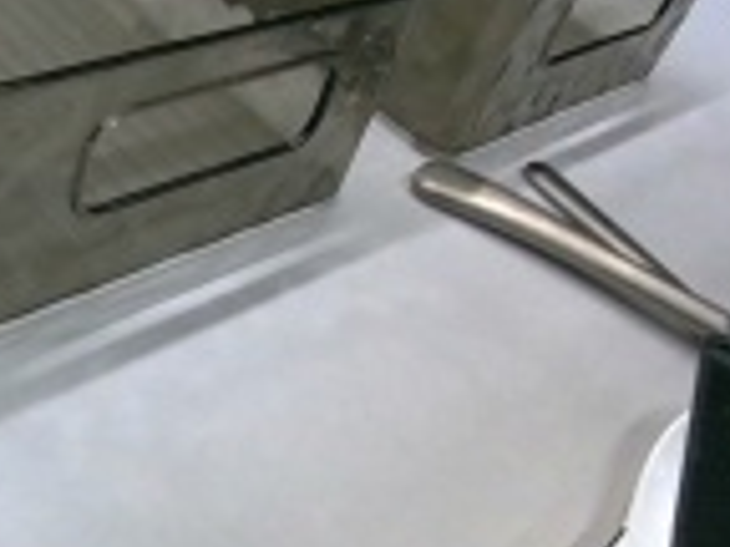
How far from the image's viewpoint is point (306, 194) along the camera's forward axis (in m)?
0.338

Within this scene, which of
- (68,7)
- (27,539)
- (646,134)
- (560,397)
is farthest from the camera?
(646,134)

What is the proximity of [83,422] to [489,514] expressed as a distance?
0.337 feet

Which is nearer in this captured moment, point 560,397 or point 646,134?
point 560,397

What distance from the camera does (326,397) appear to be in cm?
28.9

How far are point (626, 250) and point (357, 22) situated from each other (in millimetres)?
142

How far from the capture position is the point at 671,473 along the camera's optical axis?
0.304 m

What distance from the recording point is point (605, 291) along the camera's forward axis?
0.366 metres

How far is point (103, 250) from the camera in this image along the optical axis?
0.275 m

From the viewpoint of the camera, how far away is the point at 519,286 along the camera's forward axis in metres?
0.353

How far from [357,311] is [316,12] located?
0.287 feet

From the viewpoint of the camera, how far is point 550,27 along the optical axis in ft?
1.236

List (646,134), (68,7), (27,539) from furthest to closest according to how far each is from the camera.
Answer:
(646,134) > (68,7) > (27,539)

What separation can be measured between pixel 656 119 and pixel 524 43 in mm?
117

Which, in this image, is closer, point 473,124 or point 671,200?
point 473,124

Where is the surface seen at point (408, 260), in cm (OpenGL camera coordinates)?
(1.2, 0.4, -34.4)

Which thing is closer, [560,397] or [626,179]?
[560,397]

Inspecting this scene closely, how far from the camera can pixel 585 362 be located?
0.337 m

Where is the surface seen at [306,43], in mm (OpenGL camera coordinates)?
(-16, 58, -280)

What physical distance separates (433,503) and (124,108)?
0.121m

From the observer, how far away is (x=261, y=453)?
0.877 feet

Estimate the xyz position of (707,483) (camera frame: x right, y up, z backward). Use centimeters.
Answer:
(2.9, -1.8, -9.9)

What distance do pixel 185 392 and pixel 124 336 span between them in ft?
0.074
